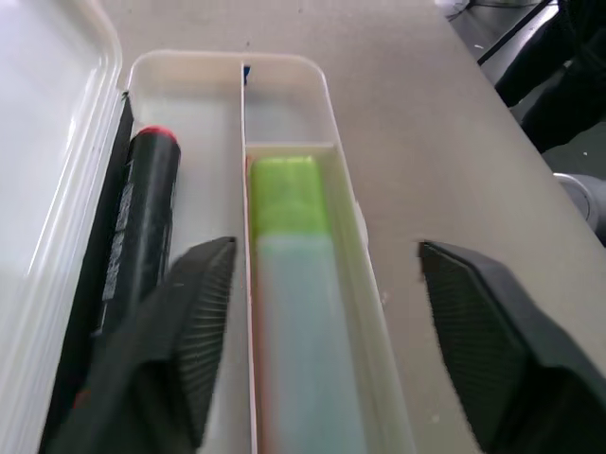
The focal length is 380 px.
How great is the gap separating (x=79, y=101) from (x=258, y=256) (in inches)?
3.28

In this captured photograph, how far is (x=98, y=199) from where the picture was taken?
0.409 feet

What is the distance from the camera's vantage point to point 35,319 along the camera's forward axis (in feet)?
0.32

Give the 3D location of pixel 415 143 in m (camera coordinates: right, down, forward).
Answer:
(0.057, -0.043, 0.188)

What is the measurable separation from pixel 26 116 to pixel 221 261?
7.3cm

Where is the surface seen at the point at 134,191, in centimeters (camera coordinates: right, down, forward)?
(-5.7, -1.3, 12.6)

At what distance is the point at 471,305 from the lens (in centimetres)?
7.4

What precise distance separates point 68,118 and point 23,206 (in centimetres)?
3.8

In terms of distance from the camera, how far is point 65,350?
0.10 meters

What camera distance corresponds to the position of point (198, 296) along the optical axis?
73 millimetres

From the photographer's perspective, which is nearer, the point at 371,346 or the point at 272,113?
the point at 371,346

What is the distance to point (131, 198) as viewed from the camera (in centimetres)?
12.4

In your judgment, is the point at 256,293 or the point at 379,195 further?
the point at 379,195

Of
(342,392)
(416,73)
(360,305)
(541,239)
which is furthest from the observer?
(416,73)

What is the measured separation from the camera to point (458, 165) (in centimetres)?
18.2

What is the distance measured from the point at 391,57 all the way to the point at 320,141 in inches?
4.05

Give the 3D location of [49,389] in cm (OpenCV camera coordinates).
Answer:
(-6.5, 4.1, 9.4)

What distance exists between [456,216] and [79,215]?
0.15 meters

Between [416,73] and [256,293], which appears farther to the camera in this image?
[416,73]

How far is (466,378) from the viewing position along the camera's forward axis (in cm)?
7.3

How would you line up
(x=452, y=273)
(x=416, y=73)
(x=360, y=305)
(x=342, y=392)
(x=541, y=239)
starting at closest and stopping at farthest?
(x=452, y=273) < (x=342, y=392) < (x=360, y=305) < (x=541, y=239) < (x=416, y=73)

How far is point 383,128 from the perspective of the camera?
7.52 inches

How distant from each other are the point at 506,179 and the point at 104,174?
6.94 inches
